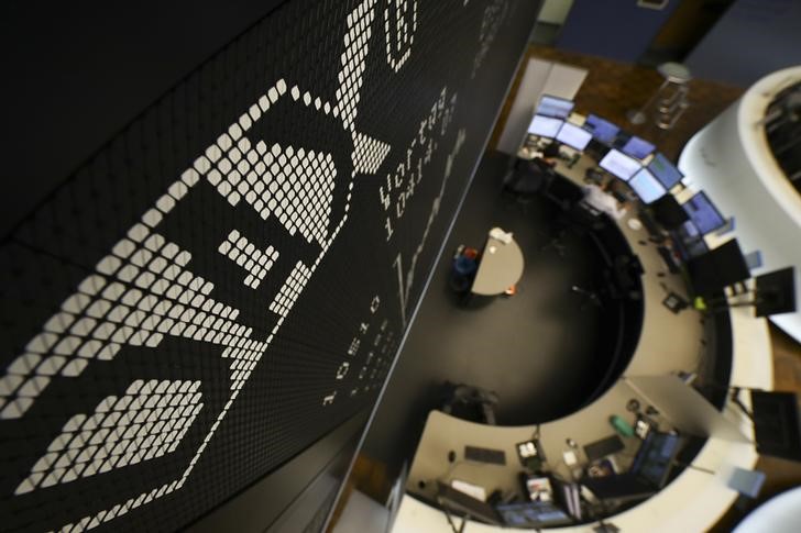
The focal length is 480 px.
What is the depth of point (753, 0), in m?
5.45
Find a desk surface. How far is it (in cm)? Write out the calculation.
Location: (497, 267)
Endpoints: (483, 295), (513, 239)
Size in the image = √((513 - 483)² + (295 - 239)²) = 64 px
Actual size ≈ 62.4 cm
Depth = focal length · actual size / size in the image = 480 · 62.4 / 64 = 468.0 cm
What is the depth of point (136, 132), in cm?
96.1
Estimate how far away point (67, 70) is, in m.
0.95
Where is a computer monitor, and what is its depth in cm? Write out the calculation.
Location: (717, 268)
Endpoints: (691, 281), (742, 256)
Size in the image = √((742 - 691)² + (281 - 256)²) = 57 px
Actual size ≈ 48.0 cm
Depth = focal length · actual size / size in the image = 480 · 48.0 / 57 = 404.2 cm
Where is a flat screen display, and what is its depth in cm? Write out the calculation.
Location: (657, 457)
Endpoints: (648, 480), (667, 433)
Size in the image = √((667 - 648)² + (480 - 433)²) = 51 px
Actual size ≈ 37.8 cm
Depth = focal length · actual size / size in the image = 480 · 37.8 / 51 = 355.8 cm
